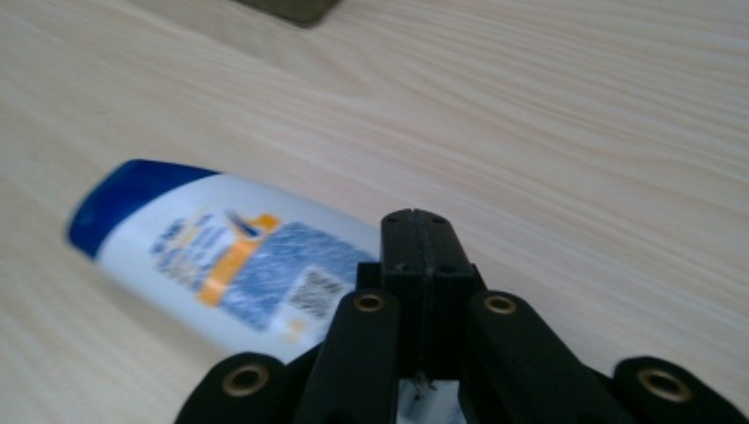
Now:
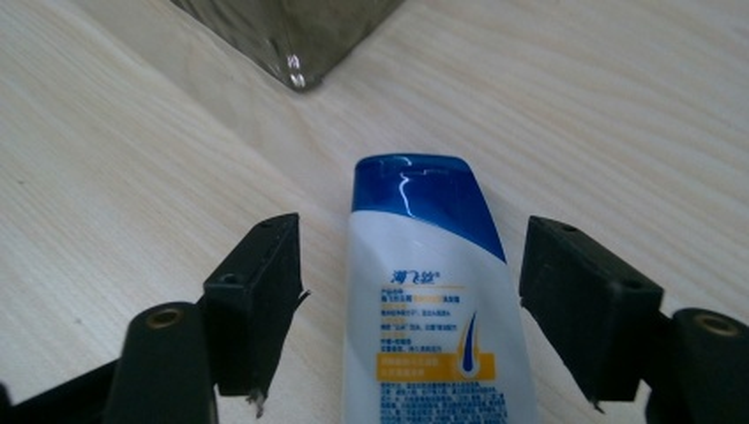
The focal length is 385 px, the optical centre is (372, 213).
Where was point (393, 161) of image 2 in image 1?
moved
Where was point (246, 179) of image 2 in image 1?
[273, 86]
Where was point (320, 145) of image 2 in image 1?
[327, 57]
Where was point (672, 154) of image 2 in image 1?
[604, 22]
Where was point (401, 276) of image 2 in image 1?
moved
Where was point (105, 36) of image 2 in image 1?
[155, 18]
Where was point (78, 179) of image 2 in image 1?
[144, 105]
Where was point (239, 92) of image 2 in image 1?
[260, 35]
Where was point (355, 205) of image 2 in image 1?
moved
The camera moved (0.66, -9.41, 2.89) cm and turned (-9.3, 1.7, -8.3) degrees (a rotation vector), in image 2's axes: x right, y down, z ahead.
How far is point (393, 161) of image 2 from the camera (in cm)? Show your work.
In image 1: it moved, so can't triangulate
Depth ≈ 12.8 cm
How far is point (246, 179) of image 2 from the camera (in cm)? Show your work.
In image 1: (273, 86)
Lens distortion: small
With the camera's turn undone = (273, 86) rotated by (9.3, -1.7, 8.3) degrees = (279, -4)
Shift in y = -4 - 179 = -183 px
Pixels from centre = -4 - 213 = -217 px
Depth = (focal length · move down - pixels from centre · move ahead) / shift = (385 · (-9.41) - (-217) · 2.89) / (-183) = (-3622.85 - (-627.13)) / (-183) = -2995.72 / (-183) = 16.4 cm
